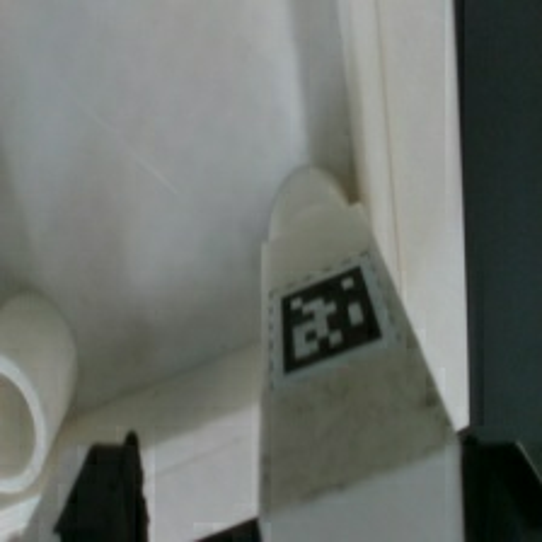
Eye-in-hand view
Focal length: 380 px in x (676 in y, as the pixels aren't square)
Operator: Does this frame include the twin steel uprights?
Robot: no
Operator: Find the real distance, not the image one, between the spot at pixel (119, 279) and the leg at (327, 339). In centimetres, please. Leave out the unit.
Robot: 10.0
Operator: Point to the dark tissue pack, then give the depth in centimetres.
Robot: not in frame
